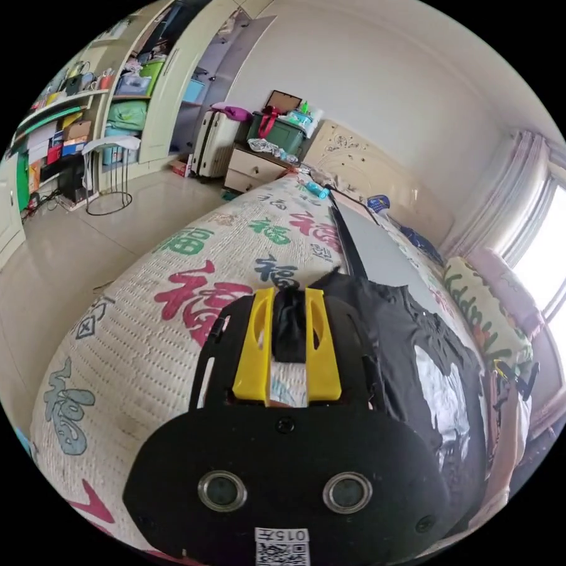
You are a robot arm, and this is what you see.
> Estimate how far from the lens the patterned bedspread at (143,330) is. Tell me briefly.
0.28 meters or so.
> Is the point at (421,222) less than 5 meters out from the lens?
Yes.
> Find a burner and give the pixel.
I don't see any burner in this image.
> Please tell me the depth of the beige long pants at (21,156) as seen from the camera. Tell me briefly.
I'd need a view that shows the beige long pants, and this one doesn't.
